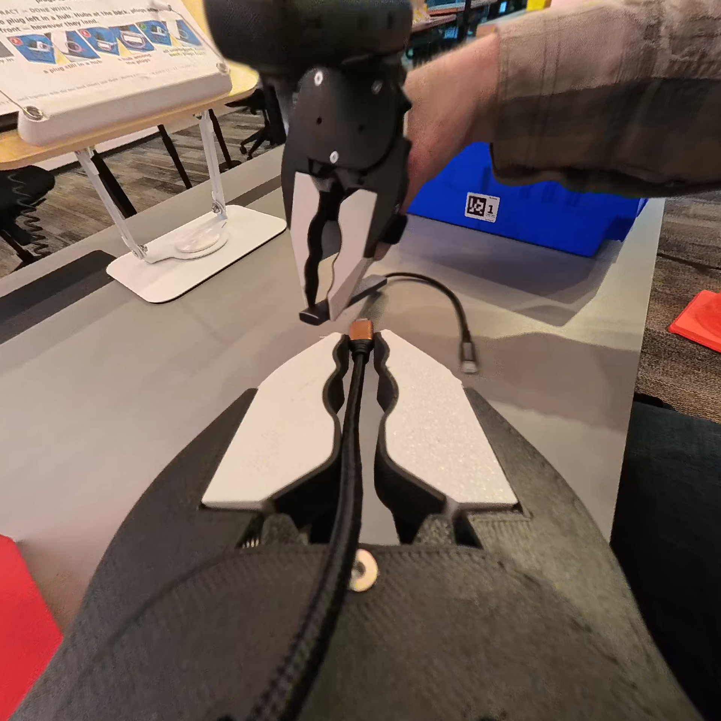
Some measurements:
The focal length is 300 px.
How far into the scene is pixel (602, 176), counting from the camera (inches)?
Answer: 9.1 inches.
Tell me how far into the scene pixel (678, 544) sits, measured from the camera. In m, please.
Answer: 0.212 metres.
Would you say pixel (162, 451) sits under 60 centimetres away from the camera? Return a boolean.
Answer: True
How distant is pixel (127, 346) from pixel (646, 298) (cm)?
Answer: 52.3 centimetres.
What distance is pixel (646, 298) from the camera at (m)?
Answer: 0.289 metres.
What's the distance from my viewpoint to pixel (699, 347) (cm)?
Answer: 108.6 centimetres.
